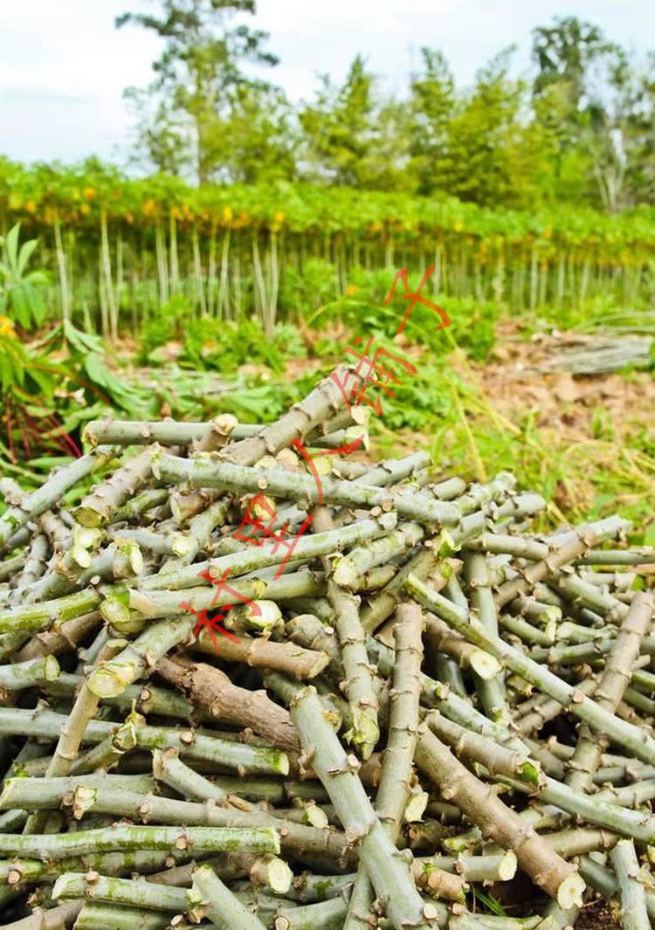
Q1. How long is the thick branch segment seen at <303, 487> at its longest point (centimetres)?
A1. 24 cm

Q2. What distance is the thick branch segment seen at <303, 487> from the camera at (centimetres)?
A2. 105 cm

